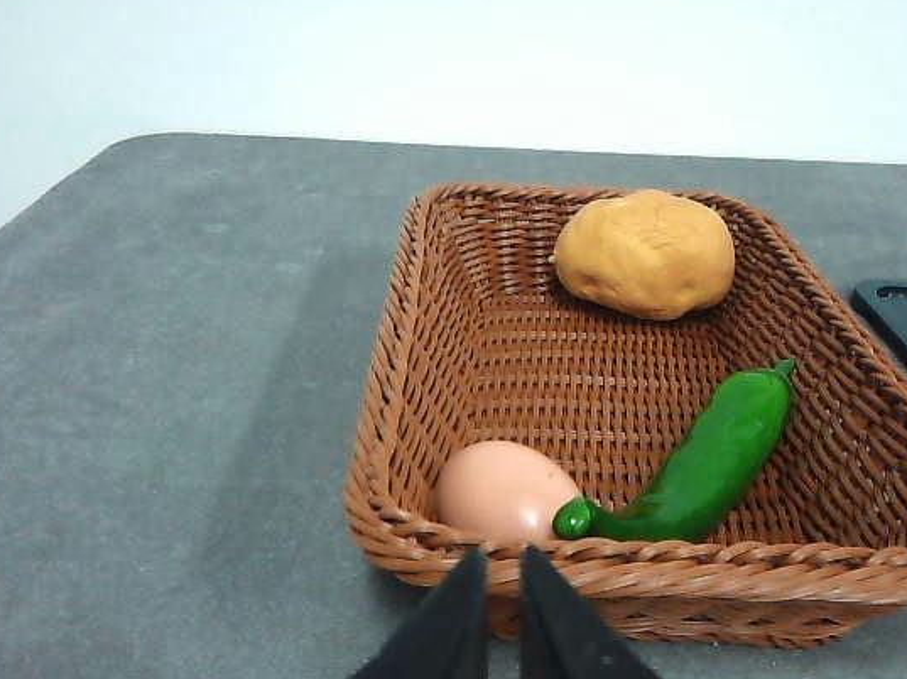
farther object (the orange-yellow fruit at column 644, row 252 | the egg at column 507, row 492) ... the orange-yellow fruit
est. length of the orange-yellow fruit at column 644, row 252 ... 4 inches
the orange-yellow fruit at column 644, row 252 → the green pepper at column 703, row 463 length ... 5 inches
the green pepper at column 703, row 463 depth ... 11 inches
